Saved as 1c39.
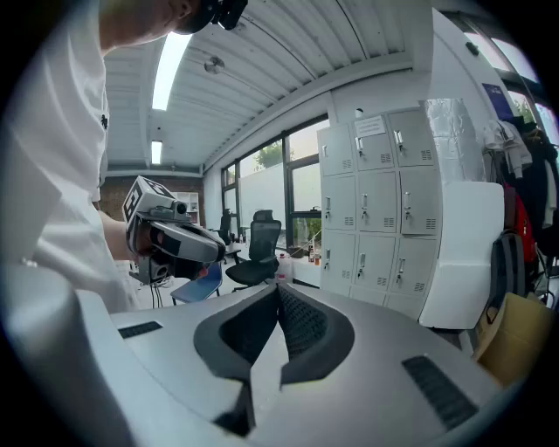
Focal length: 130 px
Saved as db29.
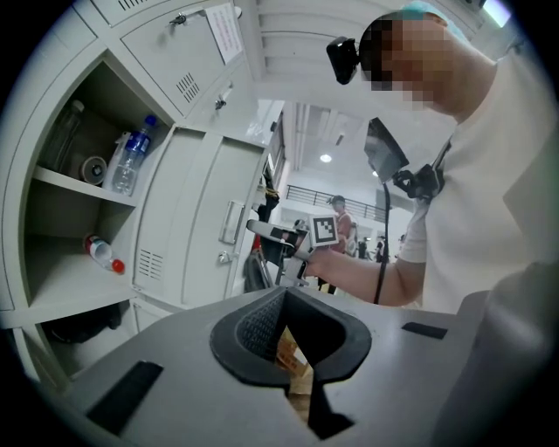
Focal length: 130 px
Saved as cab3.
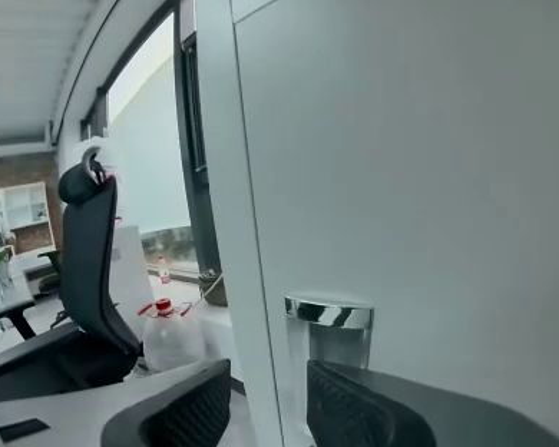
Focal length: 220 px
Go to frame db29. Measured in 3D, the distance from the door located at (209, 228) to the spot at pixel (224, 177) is 0.12 meters.
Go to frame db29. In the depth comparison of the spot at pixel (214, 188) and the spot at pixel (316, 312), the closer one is the spot at pixel (316, 312).
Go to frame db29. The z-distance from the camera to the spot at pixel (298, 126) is 4.04 meters.
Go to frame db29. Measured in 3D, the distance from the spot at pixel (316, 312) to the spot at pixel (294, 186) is 6.36 meters.
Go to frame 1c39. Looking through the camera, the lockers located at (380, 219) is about 0.81 meters away.
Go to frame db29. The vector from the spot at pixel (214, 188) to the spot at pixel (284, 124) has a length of 4.86 meters.
